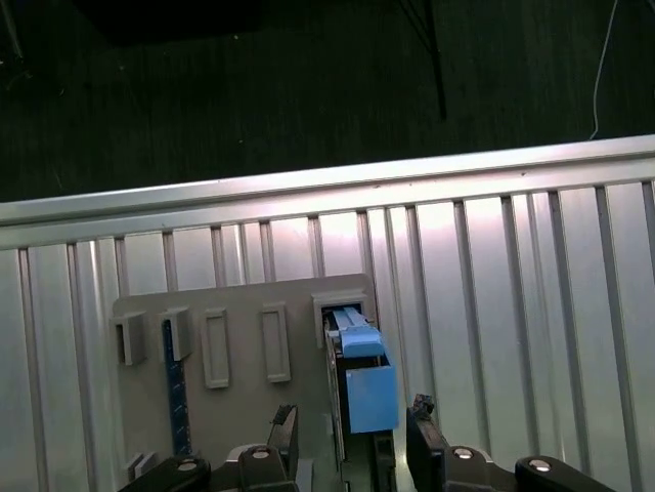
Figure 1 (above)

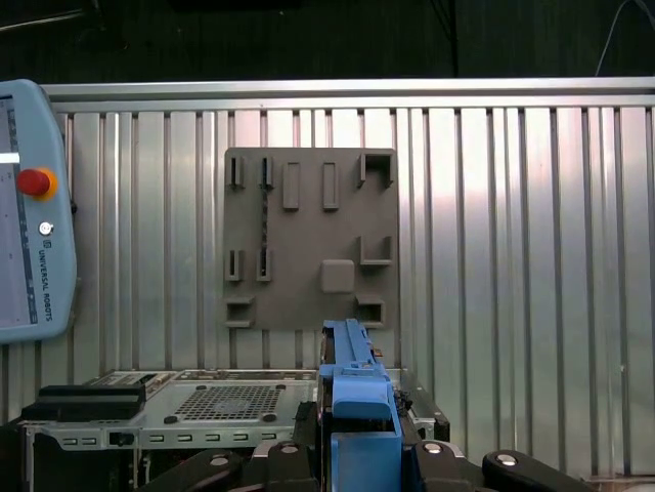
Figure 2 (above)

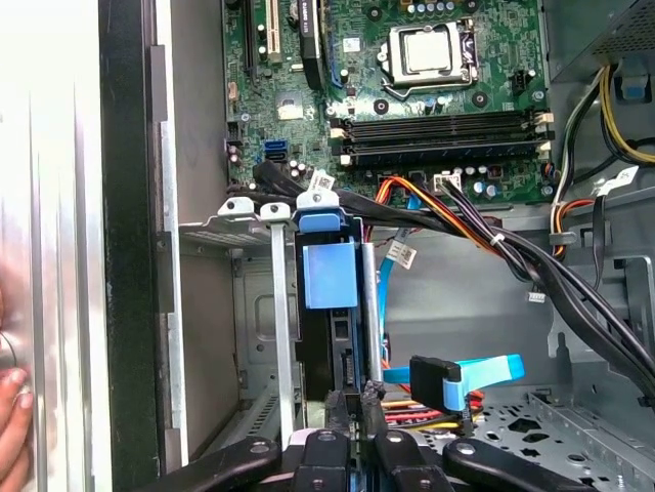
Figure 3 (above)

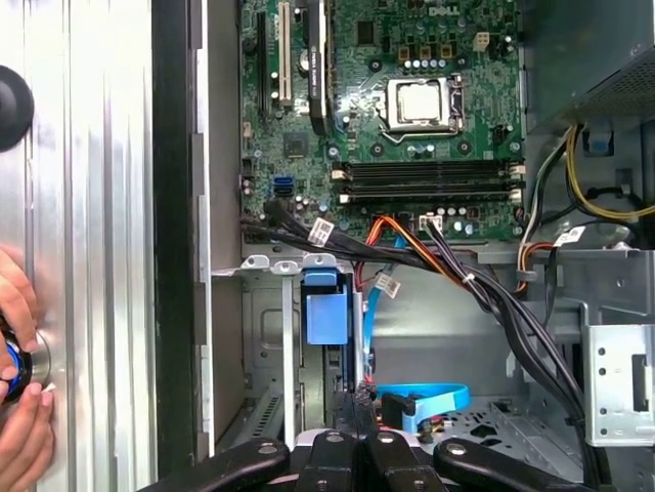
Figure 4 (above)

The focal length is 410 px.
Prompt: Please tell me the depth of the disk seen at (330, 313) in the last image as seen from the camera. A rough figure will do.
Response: 21 centimetres

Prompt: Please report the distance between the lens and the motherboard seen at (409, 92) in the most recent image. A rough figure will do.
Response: 35 centimetres

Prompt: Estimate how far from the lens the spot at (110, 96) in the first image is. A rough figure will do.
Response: 115 centimetres

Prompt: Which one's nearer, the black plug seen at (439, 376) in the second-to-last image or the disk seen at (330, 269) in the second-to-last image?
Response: The black plug

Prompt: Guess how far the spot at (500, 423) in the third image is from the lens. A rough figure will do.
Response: 27 centimetres

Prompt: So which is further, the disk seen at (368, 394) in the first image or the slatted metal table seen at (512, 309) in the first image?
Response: The slatted metal table

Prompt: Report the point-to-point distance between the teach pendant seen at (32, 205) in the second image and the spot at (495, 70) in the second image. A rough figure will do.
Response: 135 centimetres

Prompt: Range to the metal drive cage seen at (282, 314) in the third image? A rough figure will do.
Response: 17 centimetres

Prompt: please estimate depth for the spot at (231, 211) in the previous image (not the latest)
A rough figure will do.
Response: 17 centimetres

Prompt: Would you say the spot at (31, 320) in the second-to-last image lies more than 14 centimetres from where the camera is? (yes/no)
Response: Yes

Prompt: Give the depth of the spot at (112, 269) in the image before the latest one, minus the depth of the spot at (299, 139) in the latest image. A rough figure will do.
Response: -20 centimetres

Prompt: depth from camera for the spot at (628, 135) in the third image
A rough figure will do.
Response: 31 centimetres

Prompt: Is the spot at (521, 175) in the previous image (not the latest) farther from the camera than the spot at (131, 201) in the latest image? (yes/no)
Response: No

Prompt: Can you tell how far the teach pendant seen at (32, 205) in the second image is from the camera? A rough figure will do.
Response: 45 centimetres

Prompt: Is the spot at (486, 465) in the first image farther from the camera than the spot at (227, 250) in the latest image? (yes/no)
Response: No

